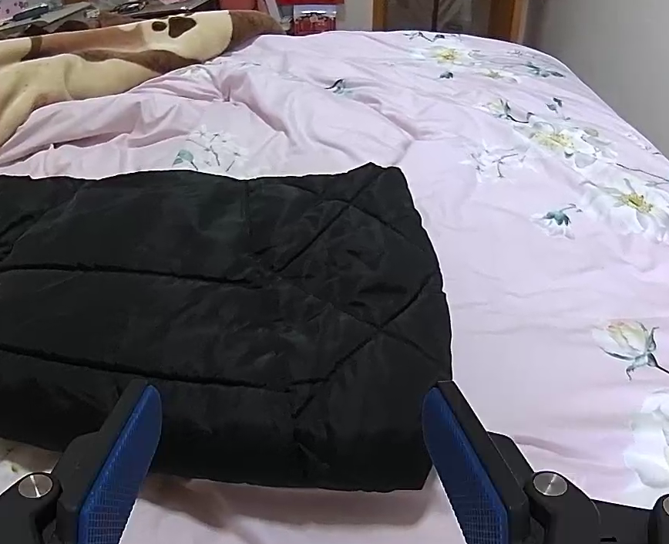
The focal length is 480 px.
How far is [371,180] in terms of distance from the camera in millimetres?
396

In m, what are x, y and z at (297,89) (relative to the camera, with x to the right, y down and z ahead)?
(-0.062, -0.333, 0.819)

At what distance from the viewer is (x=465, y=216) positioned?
1.927ft

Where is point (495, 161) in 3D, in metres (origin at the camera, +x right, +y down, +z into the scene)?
(0.250, -0.168, 0.691)

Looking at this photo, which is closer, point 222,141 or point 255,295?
point 255,295

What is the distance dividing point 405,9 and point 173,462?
3.23 meters

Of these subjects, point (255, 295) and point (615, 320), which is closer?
point (255, 295)

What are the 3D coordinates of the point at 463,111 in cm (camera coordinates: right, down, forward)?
(23.6, -28.6, 80.0)

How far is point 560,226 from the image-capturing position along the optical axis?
57.6 centimetres

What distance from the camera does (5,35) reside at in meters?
1.12

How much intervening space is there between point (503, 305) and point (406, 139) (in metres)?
0.36

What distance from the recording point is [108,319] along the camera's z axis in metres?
0.30

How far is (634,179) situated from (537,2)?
2.46m

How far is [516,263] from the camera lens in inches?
20.53

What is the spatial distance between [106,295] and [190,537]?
0.602 ft

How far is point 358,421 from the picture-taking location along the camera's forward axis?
28.2cm

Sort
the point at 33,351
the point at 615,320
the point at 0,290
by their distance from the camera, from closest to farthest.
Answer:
the point at 33,351
the point at 0,290
the point at 615,320

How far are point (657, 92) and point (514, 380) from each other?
5.623 feet

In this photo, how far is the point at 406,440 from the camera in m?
0.28

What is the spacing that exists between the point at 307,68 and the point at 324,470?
942mm

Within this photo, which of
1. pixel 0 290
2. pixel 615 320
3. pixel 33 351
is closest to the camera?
pixel 33 351

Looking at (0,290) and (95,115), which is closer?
(0,290)

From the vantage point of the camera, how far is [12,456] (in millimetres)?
297
